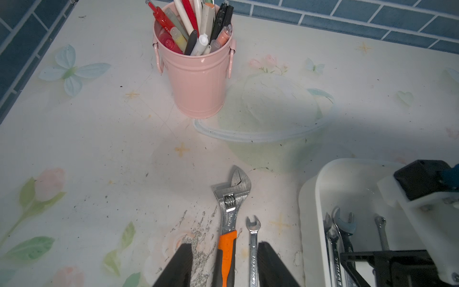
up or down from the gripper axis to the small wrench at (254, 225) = down
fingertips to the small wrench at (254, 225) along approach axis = 101 millimetres
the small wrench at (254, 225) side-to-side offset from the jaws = 43 millimetres right
